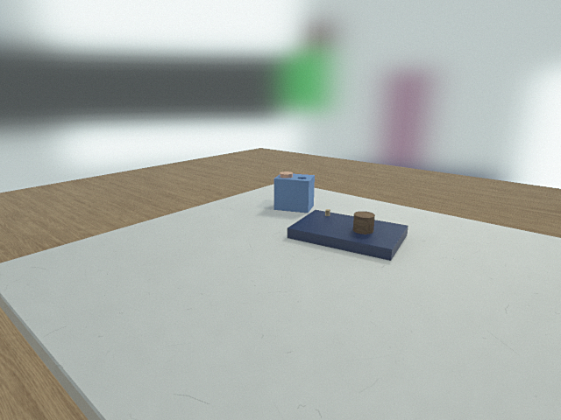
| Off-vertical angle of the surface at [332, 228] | 90° |
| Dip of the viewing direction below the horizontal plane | 19° |
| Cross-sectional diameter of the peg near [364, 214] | 3.7cm |
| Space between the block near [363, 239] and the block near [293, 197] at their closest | 3.7cm |
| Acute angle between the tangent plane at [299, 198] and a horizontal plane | 90° |
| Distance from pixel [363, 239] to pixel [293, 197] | 23.7cm |
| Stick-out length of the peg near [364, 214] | 3.1cm |
